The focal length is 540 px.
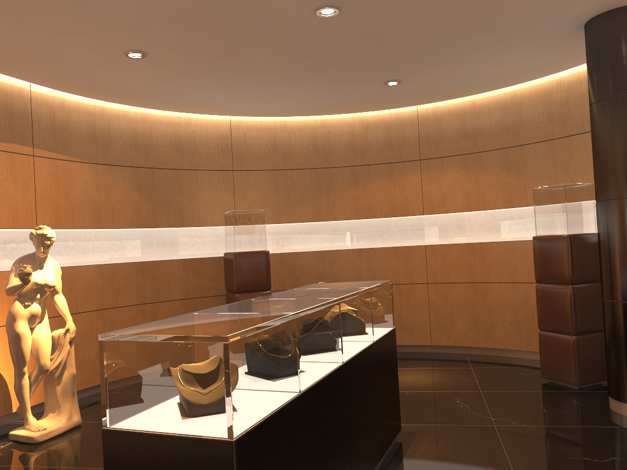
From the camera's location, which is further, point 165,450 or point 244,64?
point 244,64

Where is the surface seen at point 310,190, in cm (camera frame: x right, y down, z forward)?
(-5, -63, 756)

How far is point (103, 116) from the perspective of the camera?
6313 mm

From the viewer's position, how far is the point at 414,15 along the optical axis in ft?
14.2

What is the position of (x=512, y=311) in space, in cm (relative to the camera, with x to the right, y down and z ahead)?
(246, 95, 670)

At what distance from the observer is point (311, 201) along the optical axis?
298 inches

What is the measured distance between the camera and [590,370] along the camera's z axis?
5.25 metres

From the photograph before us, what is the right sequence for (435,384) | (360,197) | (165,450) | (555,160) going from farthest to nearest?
(360,197) > (555,160) > (435,384) > (165,450)

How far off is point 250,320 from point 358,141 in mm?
5532

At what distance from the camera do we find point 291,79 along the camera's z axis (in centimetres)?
579

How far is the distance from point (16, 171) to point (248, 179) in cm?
289

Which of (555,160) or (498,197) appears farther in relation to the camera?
(498,197)

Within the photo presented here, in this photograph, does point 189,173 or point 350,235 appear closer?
point 189,173

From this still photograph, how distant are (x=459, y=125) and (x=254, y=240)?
3.05m

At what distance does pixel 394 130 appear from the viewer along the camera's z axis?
7440 mm

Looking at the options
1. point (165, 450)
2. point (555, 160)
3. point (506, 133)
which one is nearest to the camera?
point (165, 450)

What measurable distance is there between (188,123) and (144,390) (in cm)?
547

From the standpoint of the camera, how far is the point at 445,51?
517cm

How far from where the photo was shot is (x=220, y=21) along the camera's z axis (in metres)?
4.23

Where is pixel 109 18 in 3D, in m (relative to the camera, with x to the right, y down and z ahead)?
(-1.52, -1.62, 4.06)

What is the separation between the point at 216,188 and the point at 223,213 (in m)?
0.34

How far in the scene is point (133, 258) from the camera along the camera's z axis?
6.52 meters

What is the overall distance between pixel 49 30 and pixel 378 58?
2.89 metres
